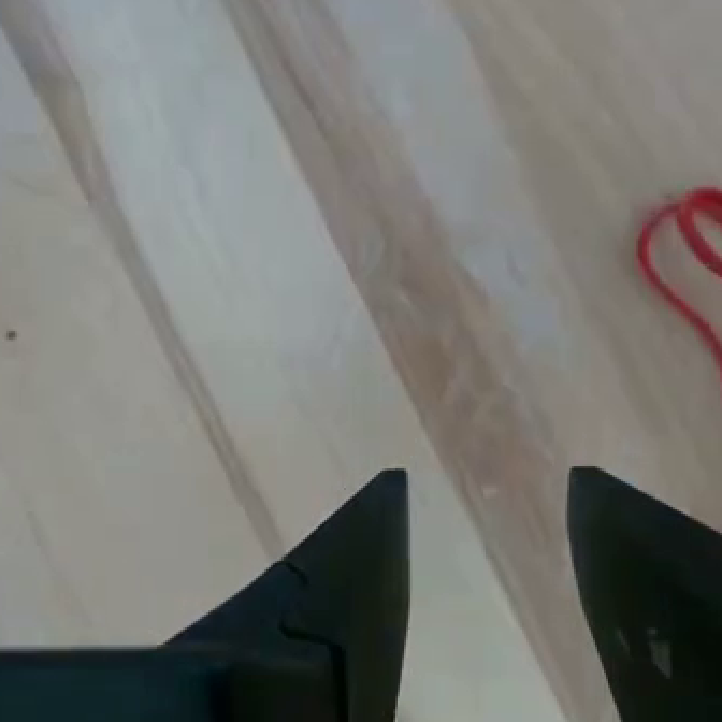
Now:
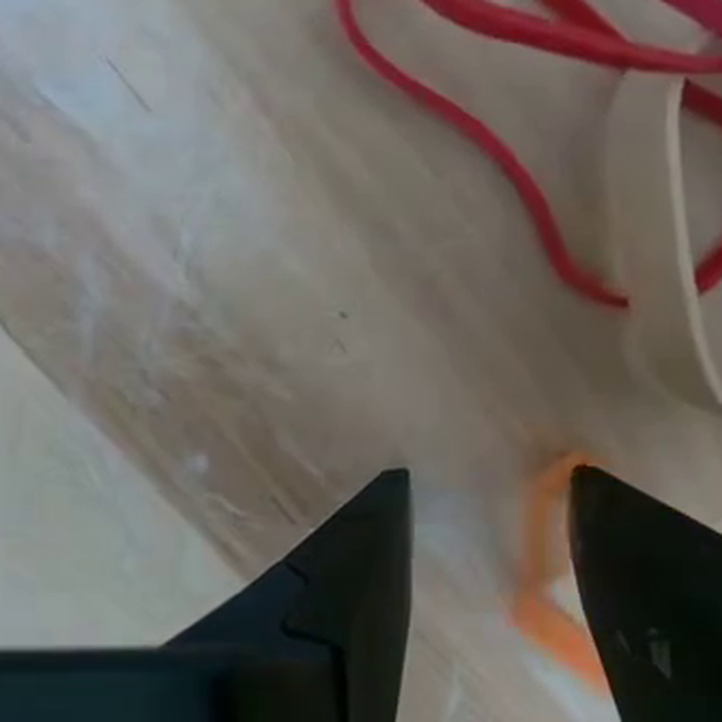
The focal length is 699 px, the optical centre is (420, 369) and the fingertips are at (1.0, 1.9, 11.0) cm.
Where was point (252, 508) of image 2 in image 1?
[515, 528]
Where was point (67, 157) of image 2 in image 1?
[468, 302]
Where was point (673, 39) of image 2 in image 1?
out of view
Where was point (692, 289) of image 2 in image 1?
out of view
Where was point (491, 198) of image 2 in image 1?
[703, 367]
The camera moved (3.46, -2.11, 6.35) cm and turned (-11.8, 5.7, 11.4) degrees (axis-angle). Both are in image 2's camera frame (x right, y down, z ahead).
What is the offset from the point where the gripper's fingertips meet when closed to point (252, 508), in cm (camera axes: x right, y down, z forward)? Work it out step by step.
Same point in image 1: (515, 528)
Lens distortion: small
Corrected for the turn = (515, 528) rotated by (11.8, -5.7, -11.4) degrees = (458, 367)
Shift in x = 458 - 252 = 206 px
Pixels from centre = 458 - 420 = 38 px
Depth = (focal length * move right - pixels from centre * move ahead) / shift = (699 * 3.46 - 38 * 6.35) / 206 = (2418.54 - 241.3) / 206 = 2177.24 / 206 = 10.6 cm
Right of the camera = (x - centre x) * depth / focal length = (252 - 420) * 10.6 / 699 = -2.5 cm
Down from the camera = (y - centre y) * depth / focal length = (508 - 369) * 10.6 / 699 = 2.1 cm
From the fingertips = (right, down, depth) - fingertips = (-2.5, 2.1, 10.6) - (1.0, 1.9, 11.0) = (-3.5, 0.2, -0.4) cm
Between the fingers? maybe
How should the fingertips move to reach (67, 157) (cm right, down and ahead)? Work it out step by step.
Same point in image 1: (468, 302)
Lens distortion: small
Corrected for the turn = (468, 302) rotated by (11.8, -5.7, -11.4) degrees = (370, 151)
Shift in x = 370 - 67 = 303 px
Pixels from centre = 370 - 420 = -50 px
Depth = (focal length * move right - pixels from centre * move ahead) / shift = (699 * 3.46 - (-50) * 6.35) / 303 = (2418.54 - (-317.5)) / 303 = 2736.04 / 303 = 9.0 cm
Right of the camera = (x - centre x) * depth / focal length = (67 - 420) * 9.0 / 699 = -4.5 cm
Down from the camera = (y - centre y) * depth / focal length = (157 - 369) * 9.0 / 699 = -2.7 cm
From the fingertips = (right, down, depth) - fingertips = (-4.5, -2.7, 9.0) - (1.0, 1.9, 11.0) = (-5.5, -4.6, -2.0) cm
Between the fingers? no
